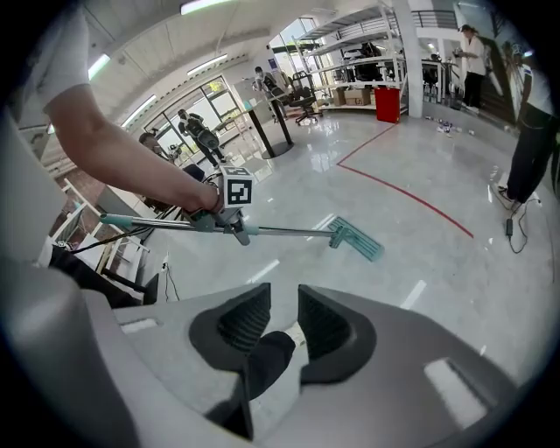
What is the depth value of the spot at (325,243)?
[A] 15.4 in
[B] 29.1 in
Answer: [B]
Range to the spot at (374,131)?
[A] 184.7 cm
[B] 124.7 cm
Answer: [B]
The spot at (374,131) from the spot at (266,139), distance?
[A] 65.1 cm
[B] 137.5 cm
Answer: [B]
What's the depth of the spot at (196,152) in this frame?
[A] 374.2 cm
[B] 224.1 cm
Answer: [A]
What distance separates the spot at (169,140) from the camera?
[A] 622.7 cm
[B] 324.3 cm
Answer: [B]
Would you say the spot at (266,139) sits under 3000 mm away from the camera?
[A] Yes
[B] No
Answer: [A]
